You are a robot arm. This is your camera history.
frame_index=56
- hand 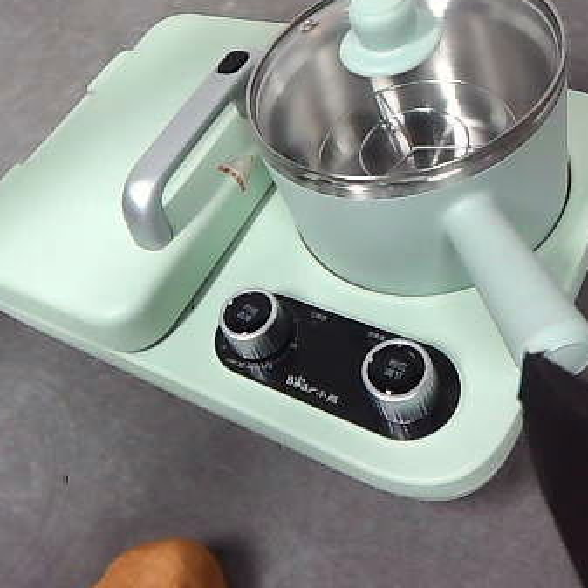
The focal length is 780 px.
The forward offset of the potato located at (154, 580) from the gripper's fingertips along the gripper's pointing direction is 17.0 centimeters.
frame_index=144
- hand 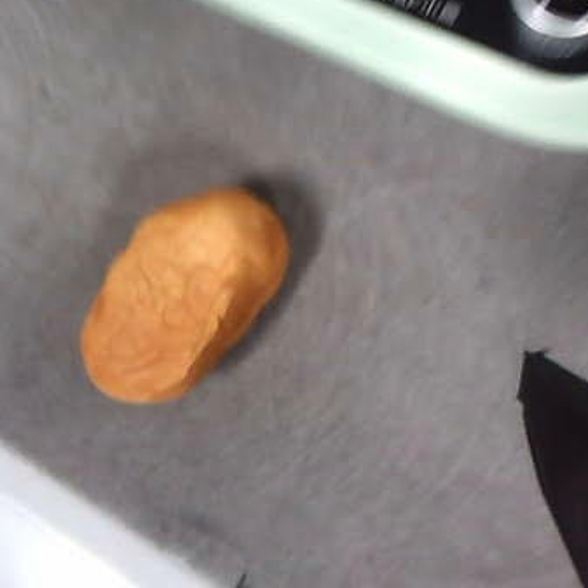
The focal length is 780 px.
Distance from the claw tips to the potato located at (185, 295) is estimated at 15.5 centimeters.
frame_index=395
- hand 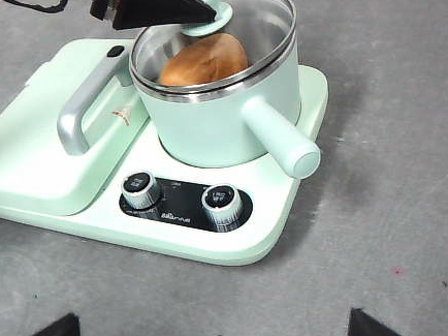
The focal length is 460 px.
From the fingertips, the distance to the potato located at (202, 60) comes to 35.0 centimeters.
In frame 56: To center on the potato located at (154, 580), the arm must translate left.
